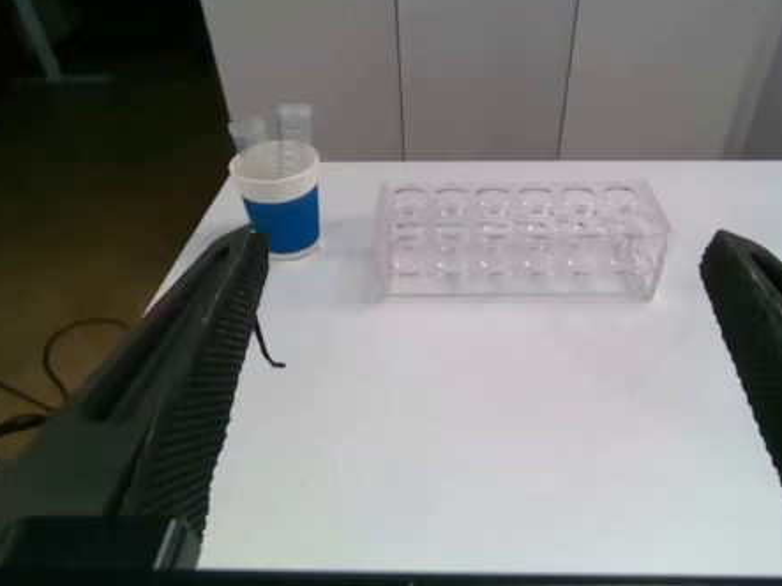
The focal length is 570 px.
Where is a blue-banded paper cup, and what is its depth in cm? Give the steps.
Location: (274, 170)
Endpoints: (274, 142), (274, 258)
Apparent span = 258 - 142 = 116 px
True span: about 10.6 cm
Depth = focal length * true span / apparent span = 570 * 10.6 / 116 = 52.1 cm
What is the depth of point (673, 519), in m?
0.34
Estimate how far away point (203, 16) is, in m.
1.12
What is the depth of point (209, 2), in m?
1.10
